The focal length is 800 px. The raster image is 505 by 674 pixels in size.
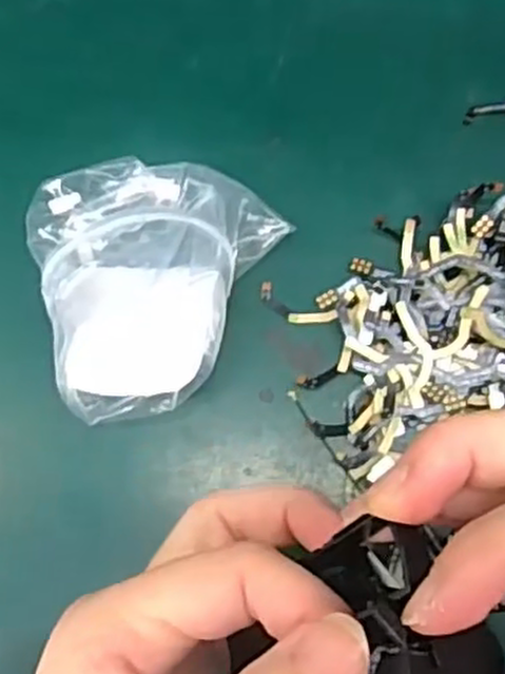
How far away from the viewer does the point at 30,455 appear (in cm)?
29.5

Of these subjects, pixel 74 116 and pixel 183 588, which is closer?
pixel 183 588

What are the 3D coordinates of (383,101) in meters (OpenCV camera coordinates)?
(0.049, -0.087, 0.313)

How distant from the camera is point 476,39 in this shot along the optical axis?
0.317m

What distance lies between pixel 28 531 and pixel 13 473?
2.2cm

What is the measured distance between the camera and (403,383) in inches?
11.09

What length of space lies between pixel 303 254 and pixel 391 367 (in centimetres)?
5.4

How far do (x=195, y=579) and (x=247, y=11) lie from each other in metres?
0.234

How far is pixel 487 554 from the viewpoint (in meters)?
0.145

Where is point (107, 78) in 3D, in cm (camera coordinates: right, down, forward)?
(-5.7, -9.9, 32.5)

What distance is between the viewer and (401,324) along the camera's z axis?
0.284 m

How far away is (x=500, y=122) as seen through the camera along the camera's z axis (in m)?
0.309

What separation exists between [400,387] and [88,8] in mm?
193

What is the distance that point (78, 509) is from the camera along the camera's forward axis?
0.958 feet

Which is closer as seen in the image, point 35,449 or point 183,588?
point 183,588

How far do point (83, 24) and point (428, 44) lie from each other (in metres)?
0.134

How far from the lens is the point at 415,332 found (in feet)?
0.928

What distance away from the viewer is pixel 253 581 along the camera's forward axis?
173 millimetres

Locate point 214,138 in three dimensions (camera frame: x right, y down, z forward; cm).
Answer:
(-1.4, -7.4, 31.6)

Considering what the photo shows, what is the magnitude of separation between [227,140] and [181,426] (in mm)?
110
